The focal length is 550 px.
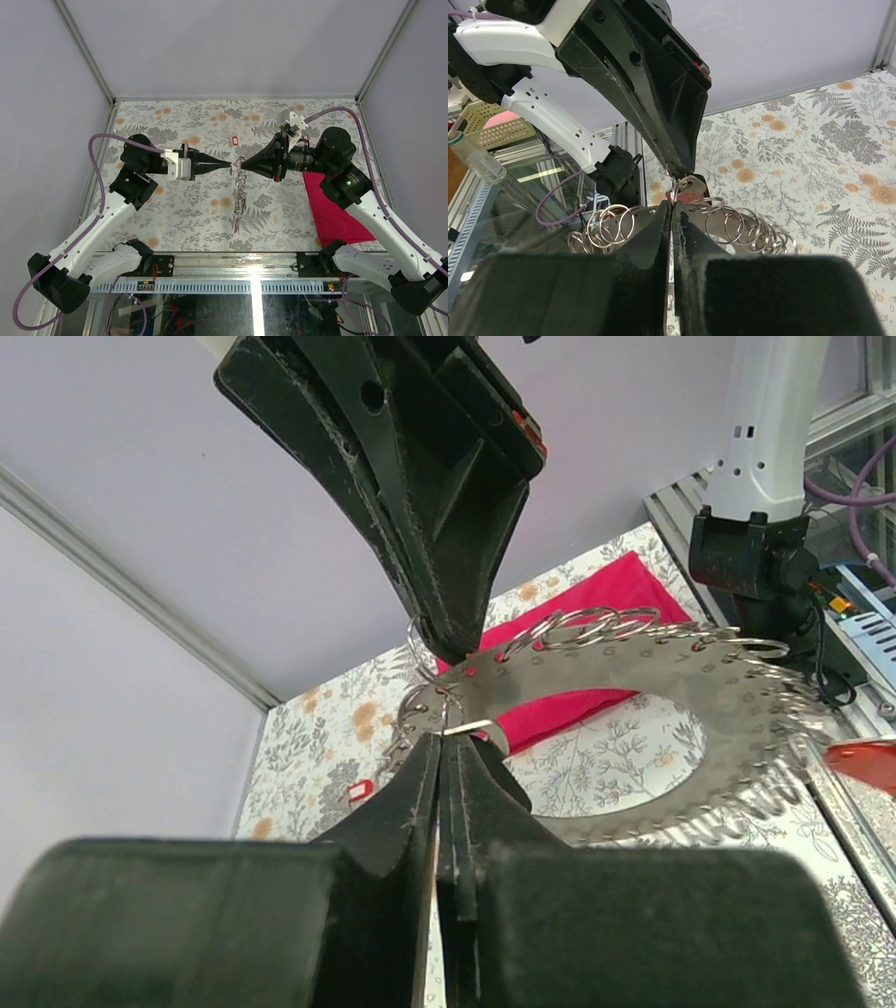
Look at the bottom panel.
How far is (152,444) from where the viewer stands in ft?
2.305

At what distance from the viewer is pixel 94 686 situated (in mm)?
733

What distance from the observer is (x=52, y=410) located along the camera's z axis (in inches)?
26.41

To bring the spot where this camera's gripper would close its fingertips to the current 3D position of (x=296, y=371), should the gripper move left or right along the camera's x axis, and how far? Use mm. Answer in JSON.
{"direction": "left", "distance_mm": 44}

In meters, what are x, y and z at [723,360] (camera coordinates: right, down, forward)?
(0.337, -0.393, 0.662)

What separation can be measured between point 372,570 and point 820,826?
0.659 m

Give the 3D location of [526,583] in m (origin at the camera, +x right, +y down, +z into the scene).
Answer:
(0.110, -0.142, 0.806)

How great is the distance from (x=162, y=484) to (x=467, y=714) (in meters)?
0.753

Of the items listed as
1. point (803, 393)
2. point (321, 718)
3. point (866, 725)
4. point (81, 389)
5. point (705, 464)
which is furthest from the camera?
point (321, 718)

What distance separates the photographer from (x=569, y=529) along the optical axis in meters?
0.811

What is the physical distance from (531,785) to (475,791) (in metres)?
0.495

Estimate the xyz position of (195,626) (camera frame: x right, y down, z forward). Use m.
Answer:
(-0.429, -0.089, 0.907)

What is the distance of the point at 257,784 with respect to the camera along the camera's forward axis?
860 mm

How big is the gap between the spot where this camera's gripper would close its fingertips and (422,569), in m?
0.052

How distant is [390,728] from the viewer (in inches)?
30.10

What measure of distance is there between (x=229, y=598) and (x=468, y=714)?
31.64 inches

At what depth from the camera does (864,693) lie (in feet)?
1.498

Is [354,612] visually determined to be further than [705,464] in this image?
Yes

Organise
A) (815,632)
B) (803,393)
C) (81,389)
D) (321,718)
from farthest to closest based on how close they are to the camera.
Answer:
(321,718) > (81,389) > (815,632) > (803,393)

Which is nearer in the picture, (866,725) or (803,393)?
(803,393)

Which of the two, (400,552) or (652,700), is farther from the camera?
(652,700)

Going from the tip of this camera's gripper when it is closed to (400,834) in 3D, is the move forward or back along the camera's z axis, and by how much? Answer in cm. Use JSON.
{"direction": "back", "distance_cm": 7.0}

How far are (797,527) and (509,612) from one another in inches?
15.77

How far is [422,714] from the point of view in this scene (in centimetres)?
17.0

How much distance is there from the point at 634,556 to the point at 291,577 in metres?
0.509

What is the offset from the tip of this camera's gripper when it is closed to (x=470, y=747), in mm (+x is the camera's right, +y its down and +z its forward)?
(8, -2, -18)

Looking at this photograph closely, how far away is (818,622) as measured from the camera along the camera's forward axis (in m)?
0.497
